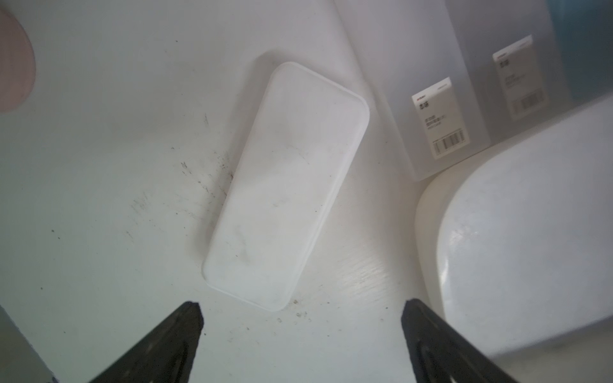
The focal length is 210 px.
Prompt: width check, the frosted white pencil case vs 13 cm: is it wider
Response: no

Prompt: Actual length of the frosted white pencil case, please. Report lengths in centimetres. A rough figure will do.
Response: 20 cm.

